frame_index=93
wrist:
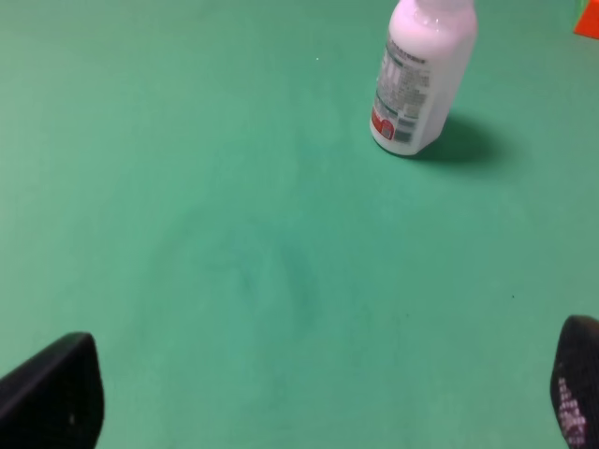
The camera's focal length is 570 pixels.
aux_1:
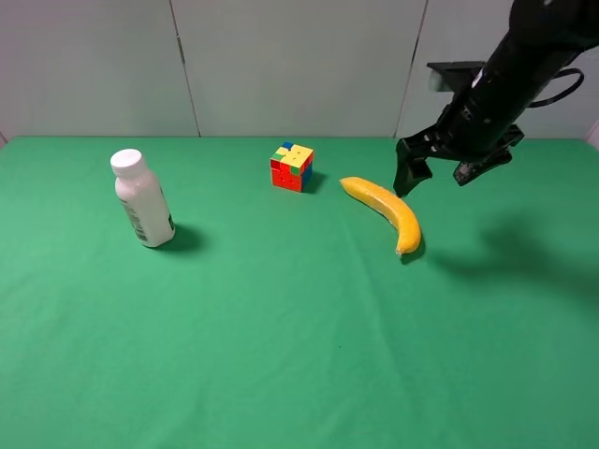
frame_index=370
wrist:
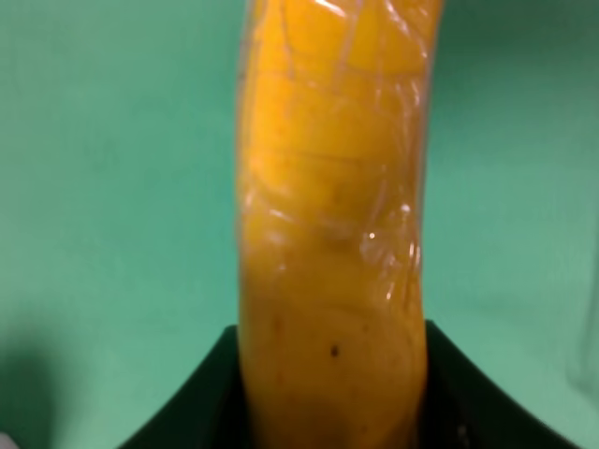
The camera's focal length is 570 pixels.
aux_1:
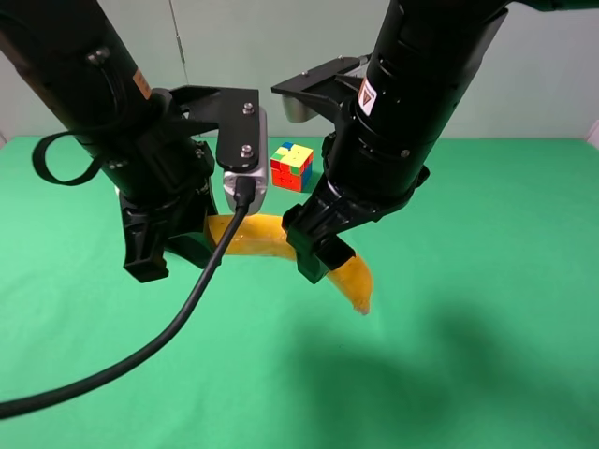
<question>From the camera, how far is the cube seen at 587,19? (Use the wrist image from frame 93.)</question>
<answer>52.8 cm</answer>
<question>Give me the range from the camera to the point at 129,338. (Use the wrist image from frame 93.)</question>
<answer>36.3 cm</answer>
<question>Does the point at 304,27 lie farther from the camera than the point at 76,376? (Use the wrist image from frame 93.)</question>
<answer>yes</answer>
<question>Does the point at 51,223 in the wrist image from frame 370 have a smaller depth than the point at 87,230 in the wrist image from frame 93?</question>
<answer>yes</answer>
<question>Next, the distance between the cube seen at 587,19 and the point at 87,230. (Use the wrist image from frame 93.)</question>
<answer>47.4 cm</answer>
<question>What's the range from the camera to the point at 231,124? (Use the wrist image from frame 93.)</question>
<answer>46.3 cm</answer>
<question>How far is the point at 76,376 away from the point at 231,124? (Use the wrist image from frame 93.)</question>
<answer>37.9 cm</answer>
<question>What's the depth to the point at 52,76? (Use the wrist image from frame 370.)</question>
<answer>28.7 cm</answer>
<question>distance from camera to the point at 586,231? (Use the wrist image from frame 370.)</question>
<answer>29.1 cm</answer>
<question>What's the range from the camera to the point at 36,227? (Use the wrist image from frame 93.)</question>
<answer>40.4 cm</answer>
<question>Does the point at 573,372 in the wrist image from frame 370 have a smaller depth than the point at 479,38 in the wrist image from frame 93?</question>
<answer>yes</answer>
